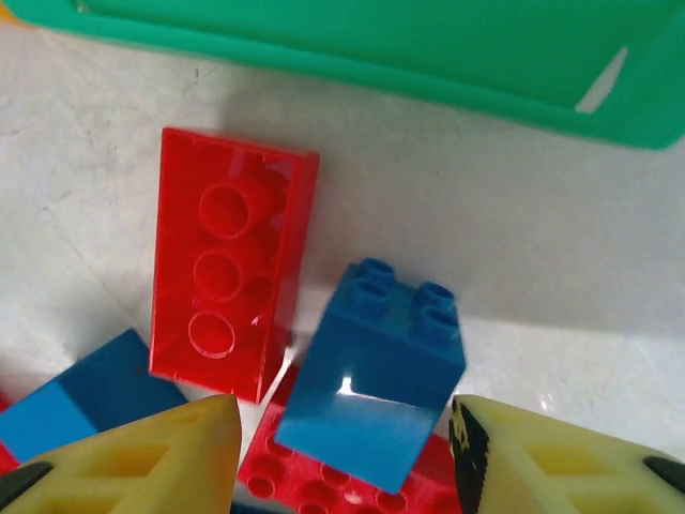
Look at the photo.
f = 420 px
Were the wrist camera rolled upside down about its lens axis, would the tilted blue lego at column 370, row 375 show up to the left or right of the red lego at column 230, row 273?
Left.
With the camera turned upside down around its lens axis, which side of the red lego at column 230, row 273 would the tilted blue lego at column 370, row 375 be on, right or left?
Left.
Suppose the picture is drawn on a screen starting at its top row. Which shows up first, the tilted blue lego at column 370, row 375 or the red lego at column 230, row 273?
The red lego.
